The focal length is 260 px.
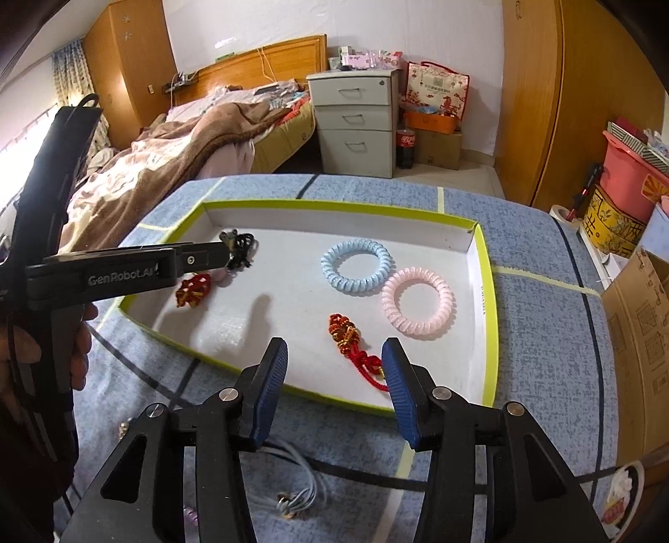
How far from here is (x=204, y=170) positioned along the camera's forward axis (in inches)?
24.17

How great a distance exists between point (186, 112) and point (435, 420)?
2.074 meters

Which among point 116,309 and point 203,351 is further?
point 116,309

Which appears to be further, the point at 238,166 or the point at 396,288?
the point at 238,166

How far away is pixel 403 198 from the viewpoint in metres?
0.255

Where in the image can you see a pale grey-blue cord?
(309, 491)

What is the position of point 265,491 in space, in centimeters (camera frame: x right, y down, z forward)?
(-3.7, 11.7, 10.4)

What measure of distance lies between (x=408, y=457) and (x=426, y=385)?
6.6 cm

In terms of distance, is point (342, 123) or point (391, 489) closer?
point (391, 489)

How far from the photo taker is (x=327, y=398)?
4.45 inches

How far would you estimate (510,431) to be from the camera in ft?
0.173

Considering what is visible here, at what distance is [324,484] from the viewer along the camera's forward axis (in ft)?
0.350

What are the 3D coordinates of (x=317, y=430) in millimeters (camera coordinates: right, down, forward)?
(-9, 85, 128)

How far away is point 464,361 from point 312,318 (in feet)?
0.349

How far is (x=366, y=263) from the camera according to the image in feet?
0.667

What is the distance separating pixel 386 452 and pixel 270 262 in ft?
0.561

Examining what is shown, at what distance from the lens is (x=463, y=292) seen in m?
0.175

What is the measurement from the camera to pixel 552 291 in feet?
0.527
